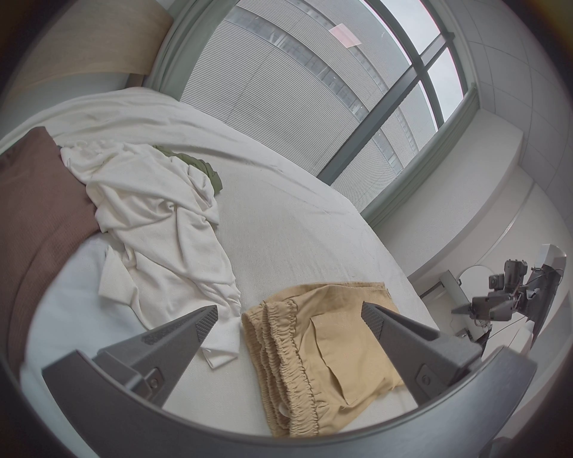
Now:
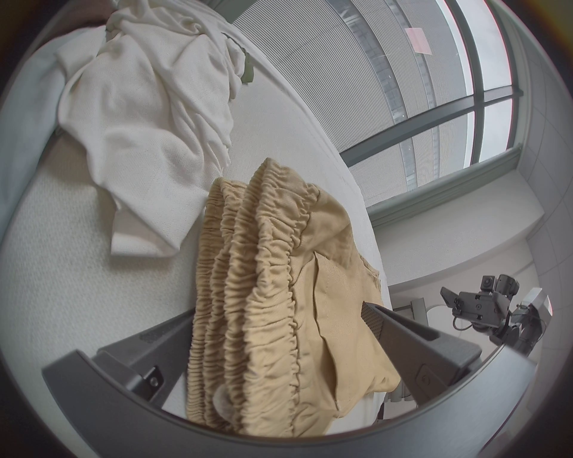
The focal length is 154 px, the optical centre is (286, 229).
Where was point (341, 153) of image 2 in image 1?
[323, 171]
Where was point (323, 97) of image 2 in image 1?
[285, 132]
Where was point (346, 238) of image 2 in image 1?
[332, 293]
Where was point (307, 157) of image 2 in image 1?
[288, 223]
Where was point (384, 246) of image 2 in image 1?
[393, 238]
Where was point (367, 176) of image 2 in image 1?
[351, 183]
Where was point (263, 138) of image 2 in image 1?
[250, 242]
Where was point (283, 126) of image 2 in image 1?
[260, 209]
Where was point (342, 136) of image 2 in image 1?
[315, 158]
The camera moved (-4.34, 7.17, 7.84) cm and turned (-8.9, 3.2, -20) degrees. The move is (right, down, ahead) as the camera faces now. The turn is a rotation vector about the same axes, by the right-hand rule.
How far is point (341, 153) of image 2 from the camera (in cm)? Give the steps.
Same point in image 1: (323, 171)
Lens distortion: too large to triangulate
Estimated depth ~ 128.8 cm
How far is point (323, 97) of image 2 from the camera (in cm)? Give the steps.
Same point in image 1: (285, 132)
Lens distortion: too large to triangulate
Estimated depth ~ 88.8 cm
